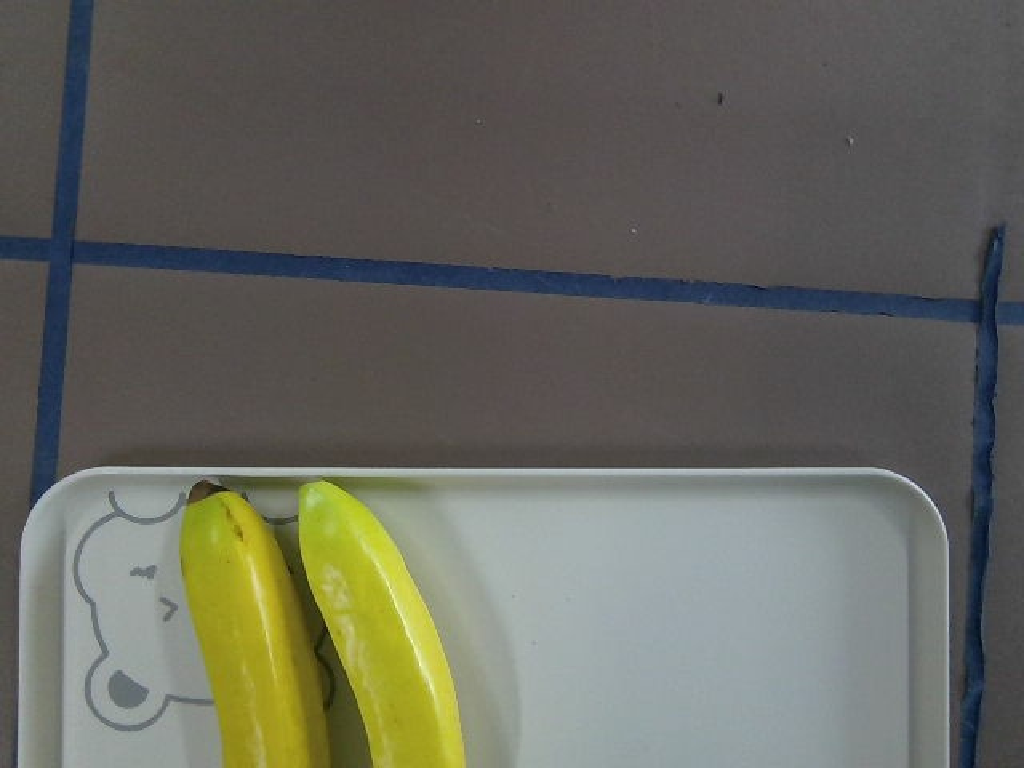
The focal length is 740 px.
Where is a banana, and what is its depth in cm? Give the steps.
Pixel: (368, 599)
Edge pixels: (335, 643), (427, 610)
Size in pixels = sqrt((427 - 335)**2 + (643 - 610)**2) = 98 px
Actual size ~ 3.7 cm
Depth = focal length * actual size / size in pixels = 740 * 3.7 / 98 = 27.9 cm
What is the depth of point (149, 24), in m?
0.32
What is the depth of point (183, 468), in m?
0.31
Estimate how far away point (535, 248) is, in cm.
32.2
